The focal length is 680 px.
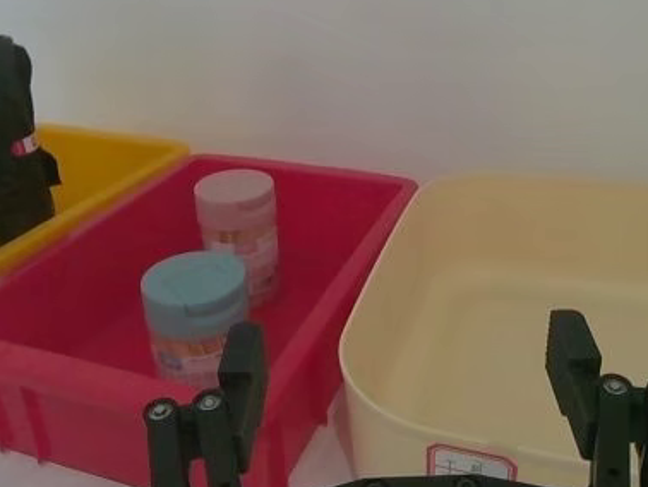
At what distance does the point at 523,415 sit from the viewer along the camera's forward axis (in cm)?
36.2

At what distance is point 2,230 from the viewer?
0.485 meters

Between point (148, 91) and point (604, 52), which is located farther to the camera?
point (148, 91)

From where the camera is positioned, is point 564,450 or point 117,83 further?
point 117,83

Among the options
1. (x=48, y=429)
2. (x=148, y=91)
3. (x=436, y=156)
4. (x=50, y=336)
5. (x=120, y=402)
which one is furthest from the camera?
(x=148, y=91)

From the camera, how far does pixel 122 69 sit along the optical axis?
0.587 m

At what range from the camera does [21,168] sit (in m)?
0.474

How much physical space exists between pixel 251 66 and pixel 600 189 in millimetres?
284

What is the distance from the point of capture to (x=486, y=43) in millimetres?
457

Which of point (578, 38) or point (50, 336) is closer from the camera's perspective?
point (50, 336)

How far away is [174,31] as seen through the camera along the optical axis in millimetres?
548

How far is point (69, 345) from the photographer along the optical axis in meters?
0.411

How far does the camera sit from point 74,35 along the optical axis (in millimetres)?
589

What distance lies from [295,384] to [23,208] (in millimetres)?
284

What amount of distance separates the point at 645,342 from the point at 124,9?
1.529ft

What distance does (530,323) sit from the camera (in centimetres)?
42.5

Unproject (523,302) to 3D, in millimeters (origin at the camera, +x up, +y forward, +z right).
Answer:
(-39, 442, 132)

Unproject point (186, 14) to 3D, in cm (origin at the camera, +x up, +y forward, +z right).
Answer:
(18.3, 53.6, -11.0)

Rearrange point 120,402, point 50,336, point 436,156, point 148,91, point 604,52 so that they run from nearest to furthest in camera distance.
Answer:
point 120,402 → point 50,336 → point 604,52 → point 436,156 → point 148,91

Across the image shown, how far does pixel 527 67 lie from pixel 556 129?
0.163ft

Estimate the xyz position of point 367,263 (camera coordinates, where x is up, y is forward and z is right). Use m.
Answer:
(-0.010, 0.365, 0.024)

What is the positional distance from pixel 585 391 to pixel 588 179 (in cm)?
31.3

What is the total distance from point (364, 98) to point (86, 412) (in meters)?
0.306
